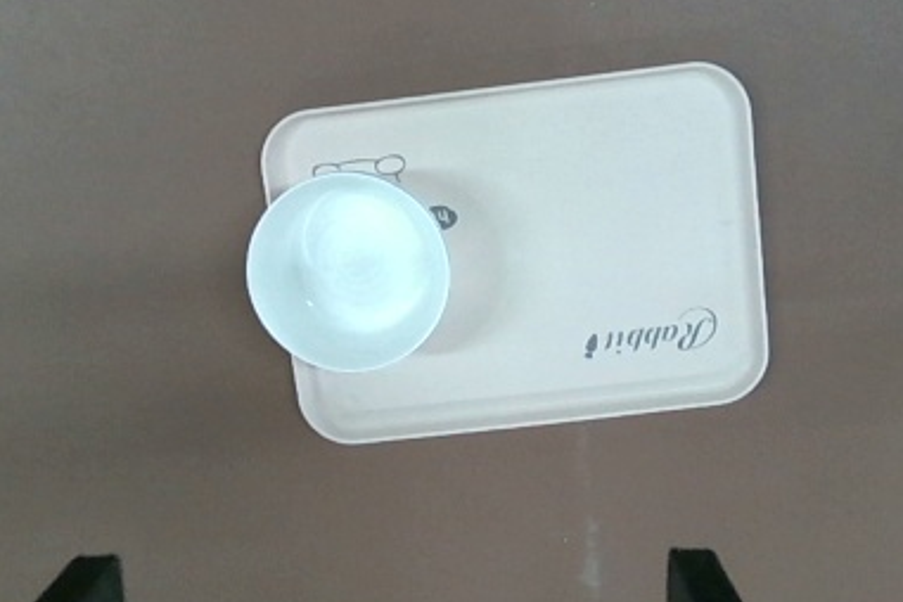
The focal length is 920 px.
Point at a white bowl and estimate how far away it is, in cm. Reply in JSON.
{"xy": [347, 264], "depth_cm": 57.6}
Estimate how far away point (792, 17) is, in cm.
56.1
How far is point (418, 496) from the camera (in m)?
0.615
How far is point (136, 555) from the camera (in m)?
0.627
